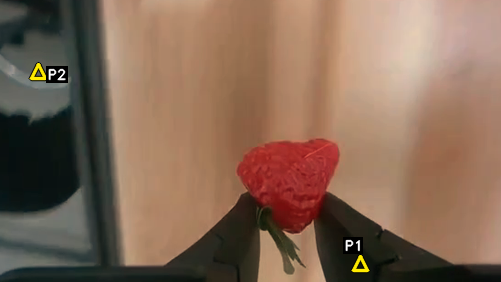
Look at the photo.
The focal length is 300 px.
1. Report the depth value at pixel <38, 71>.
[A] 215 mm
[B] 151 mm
[B] 151 mm
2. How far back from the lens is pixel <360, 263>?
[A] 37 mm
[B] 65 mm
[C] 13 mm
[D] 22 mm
[B] 65 mm
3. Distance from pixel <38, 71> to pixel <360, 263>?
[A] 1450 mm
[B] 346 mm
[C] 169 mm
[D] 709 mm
[C] 169 mm
